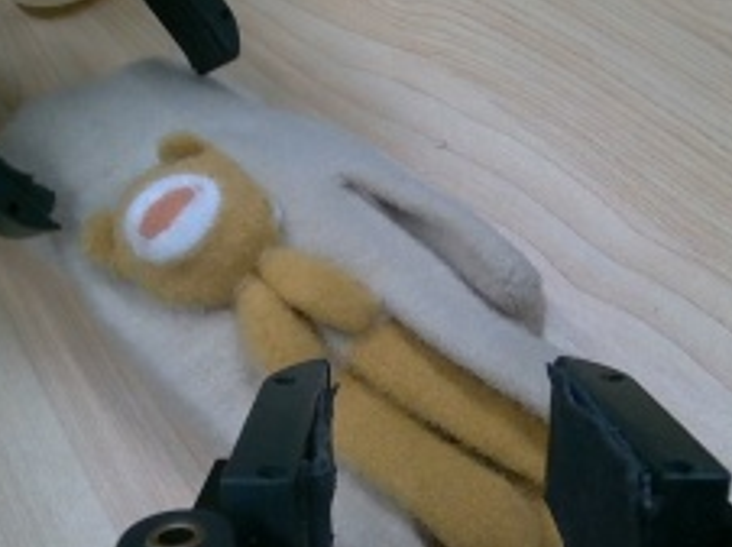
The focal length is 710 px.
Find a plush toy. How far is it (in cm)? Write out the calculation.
Pixel: (270, 254)
Opposite edges: (199, 421), (444, 200)
Apparent size = sqrt((444 - 199)^2 + (421 - 200)^2) = 330 px
Real size ≈ 8.4 cm
Depth = focal length * real size / apparent size = 710 * 8.4 / 330 = 18.1 cm
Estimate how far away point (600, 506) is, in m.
0.084
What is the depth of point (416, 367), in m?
0.164
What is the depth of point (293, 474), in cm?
7.3
